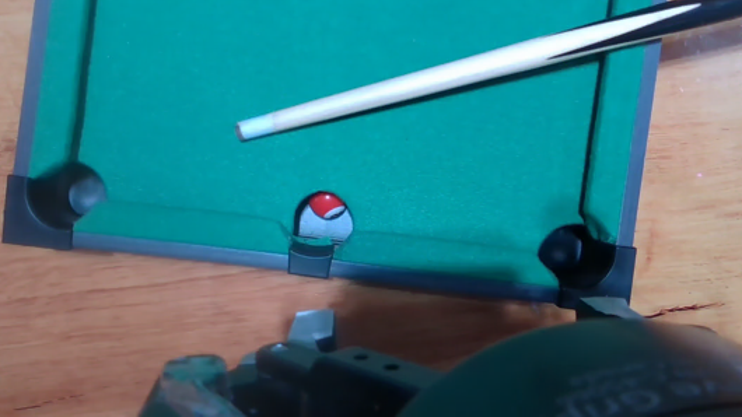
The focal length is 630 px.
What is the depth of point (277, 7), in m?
0.367
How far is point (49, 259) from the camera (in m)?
0.428
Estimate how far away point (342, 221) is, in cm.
40.1
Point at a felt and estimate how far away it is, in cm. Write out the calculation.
Pixel: (290, 23)
Edge pixels: (47, 54), (632, 122)
Size in pixels = √((632 − 47)² + (122 − 54)²) = 589 px
True size ≈ 32.4 cm
Distance = focal length × true size ÷ size in pixels = 630 × 32.4 ÷ 589 = 34.7 cm
